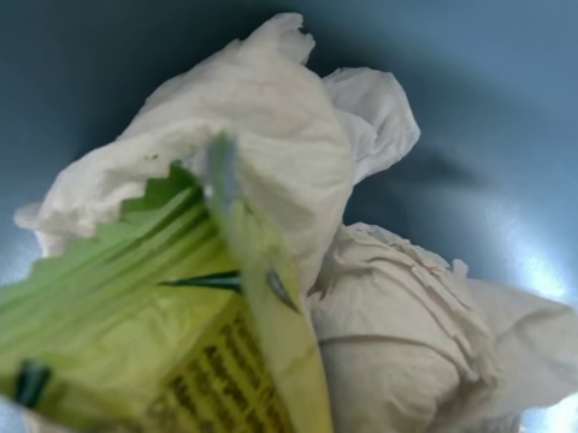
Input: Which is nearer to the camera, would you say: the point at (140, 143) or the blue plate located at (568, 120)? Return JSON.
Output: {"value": "point at (140, 143)"}
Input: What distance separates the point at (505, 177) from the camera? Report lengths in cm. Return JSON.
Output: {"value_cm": 9.6}
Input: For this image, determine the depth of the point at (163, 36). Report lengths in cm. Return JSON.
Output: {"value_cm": 9.6}
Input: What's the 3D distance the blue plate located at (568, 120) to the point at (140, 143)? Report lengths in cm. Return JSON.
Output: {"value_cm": 10.2}
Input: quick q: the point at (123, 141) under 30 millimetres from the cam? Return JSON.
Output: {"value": false}
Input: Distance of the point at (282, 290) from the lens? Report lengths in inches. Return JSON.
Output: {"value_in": 2.6}
